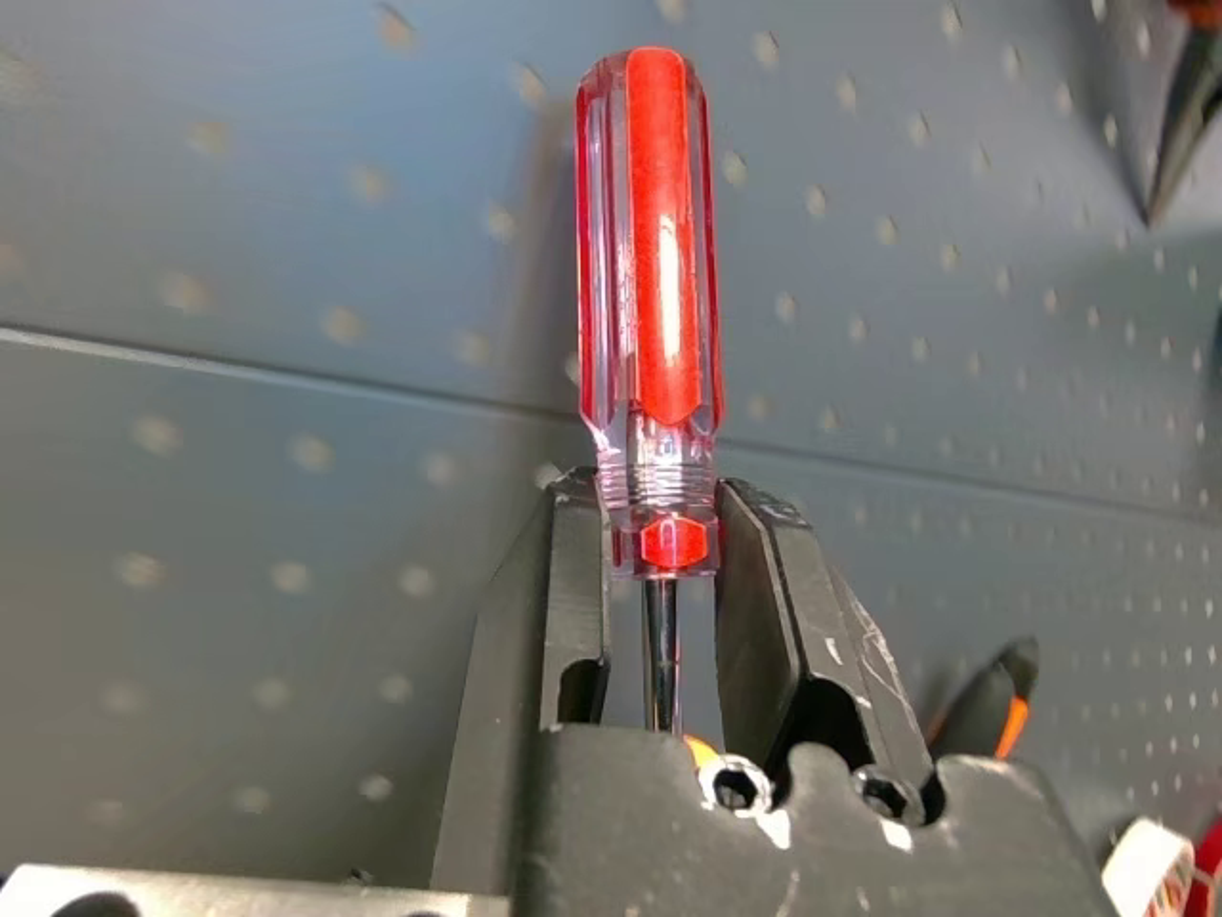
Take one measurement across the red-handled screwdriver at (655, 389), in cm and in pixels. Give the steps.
Actual span ≈ 2.2 cm
Edge pixels: (580, 392), (718, 387)
Apparent span = √((718 - 580)² + (392 - 387)²) = 138 px
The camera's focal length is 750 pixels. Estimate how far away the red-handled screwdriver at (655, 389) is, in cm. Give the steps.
Distance from the camera = focal length · actual span / apparent span = 750 · 2.2 / 138 = 12.0 cm
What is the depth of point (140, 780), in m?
0.137
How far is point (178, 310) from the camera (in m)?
0.121
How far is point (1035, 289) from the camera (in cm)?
21.8
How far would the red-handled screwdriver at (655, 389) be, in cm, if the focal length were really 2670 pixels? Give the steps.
Distance from the camera = focal length · actual span / apparent span = 2670 · 2.2 / 138 = 42.6 cm
